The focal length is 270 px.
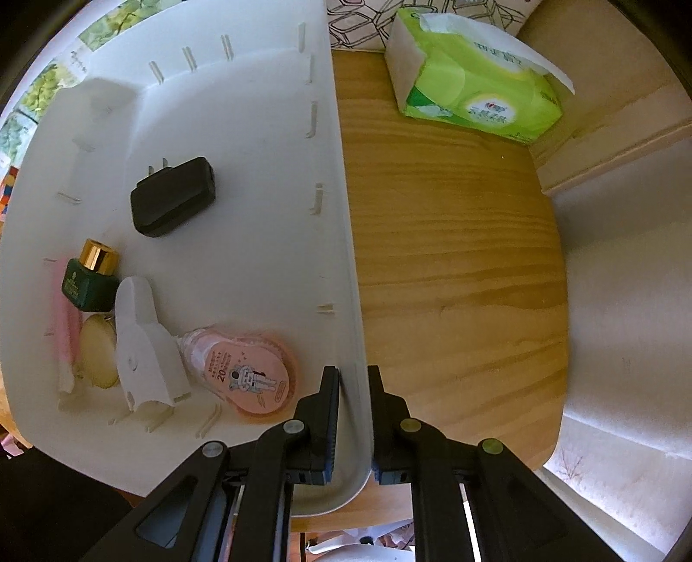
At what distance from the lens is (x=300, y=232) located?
0.154 metres

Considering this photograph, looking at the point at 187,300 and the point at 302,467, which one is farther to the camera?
the point at 187,300

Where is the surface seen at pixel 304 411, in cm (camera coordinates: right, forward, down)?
(-1.6, 9.1, 3.9)

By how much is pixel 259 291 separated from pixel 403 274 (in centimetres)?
9.8

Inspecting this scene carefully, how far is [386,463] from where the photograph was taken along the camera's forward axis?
7.0cm

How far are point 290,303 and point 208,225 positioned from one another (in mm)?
76

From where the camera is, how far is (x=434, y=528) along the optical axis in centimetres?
4.2

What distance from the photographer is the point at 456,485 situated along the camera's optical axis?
0.176 ft

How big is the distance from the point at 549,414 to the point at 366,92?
1.185ft

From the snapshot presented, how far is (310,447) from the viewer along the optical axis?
75 millimetres

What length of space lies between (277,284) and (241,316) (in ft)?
0.096

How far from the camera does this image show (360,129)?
0.180m

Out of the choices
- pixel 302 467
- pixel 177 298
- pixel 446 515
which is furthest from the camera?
pixel 177 298

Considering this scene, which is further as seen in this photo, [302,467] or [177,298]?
[177,298]

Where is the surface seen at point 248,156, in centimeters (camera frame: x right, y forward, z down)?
(-6.9, 15.2, -10.1)

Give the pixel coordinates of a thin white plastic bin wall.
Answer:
[352, 328]

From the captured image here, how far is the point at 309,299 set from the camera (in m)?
0.153

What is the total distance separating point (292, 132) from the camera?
0.507 feet
